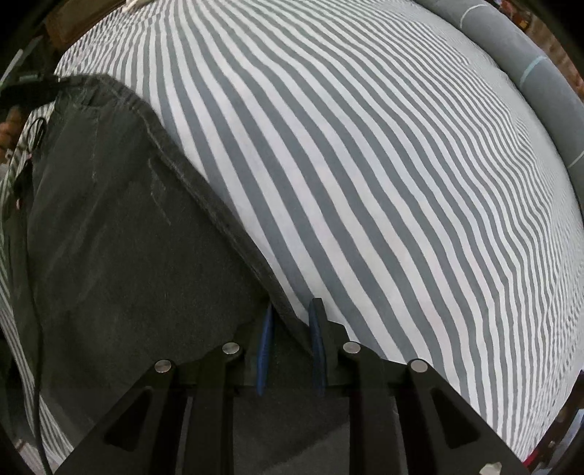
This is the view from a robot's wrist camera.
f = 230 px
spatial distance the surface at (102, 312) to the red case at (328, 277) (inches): No red case in view
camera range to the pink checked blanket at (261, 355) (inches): Not in this picture
